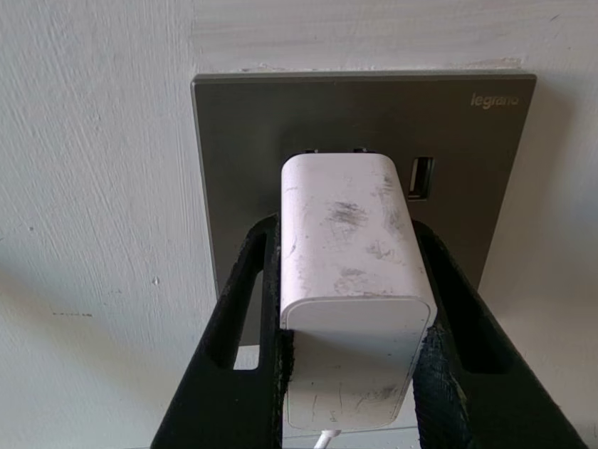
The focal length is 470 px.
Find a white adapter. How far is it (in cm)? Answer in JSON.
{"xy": [359, 308], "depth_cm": 8.9}
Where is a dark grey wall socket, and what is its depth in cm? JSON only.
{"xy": [435, 119], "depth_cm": 12.3}
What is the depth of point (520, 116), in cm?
12.5
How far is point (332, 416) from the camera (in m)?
0.115
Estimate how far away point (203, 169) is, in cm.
12.5
